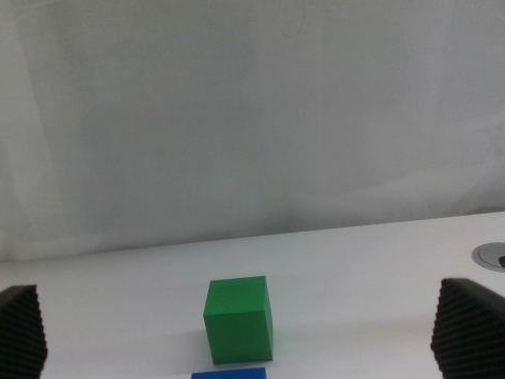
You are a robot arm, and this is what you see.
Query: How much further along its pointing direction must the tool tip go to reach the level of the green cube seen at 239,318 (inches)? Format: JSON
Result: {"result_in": 8.5}
